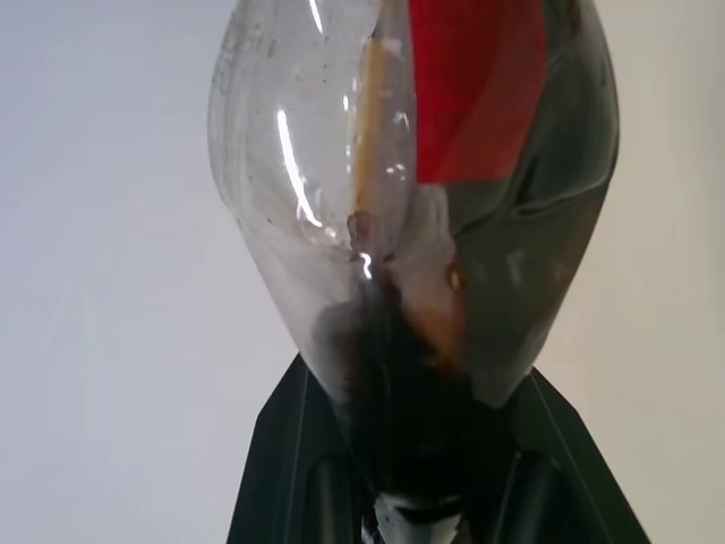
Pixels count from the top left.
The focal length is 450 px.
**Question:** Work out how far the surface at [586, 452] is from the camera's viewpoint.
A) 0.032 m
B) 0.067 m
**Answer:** B

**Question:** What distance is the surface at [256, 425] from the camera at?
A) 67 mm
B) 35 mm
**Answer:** A

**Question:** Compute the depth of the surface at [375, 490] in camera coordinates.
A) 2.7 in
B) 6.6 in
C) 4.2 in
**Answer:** A

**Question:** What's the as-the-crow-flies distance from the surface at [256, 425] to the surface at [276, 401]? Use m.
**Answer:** 0.005 m

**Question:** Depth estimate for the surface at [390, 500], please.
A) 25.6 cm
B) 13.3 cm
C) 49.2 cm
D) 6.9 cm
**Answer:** D

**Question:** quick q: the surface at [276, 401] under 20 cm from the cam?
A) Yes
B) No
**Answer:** A

